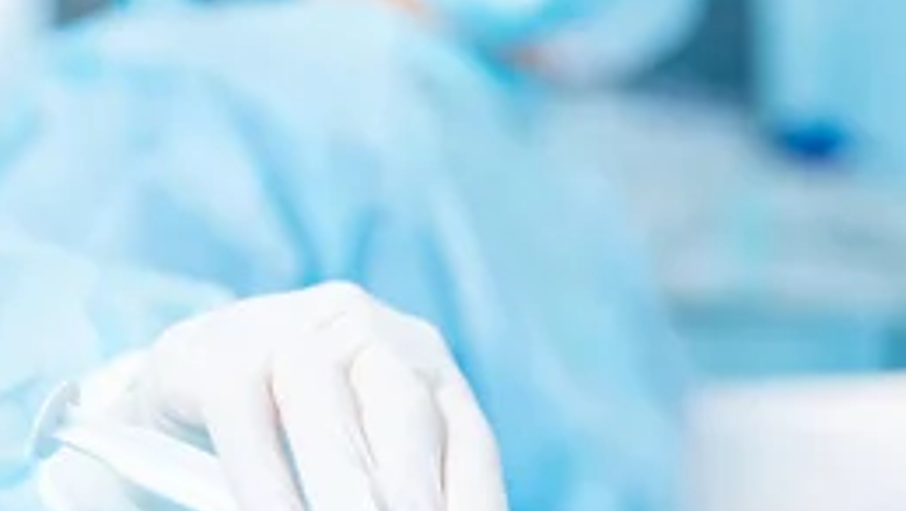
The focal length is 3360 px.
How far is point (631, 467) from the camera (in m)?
1.34
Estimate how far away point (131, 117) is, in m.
1.19
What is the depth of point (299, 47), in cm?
129.1
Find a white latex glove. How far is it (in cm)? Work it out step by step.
Position in the image: (306, 449)
Edges: (82, 411), (501, 484)
Size in the image = √((501 - 82)² + (484 - 411)²) = 425 px
Actual size ≈ 11.1 cm
Distance from the camera = focal length × actual size / size in the image = 3360 × 11.1 / 425 = 87.8 cm
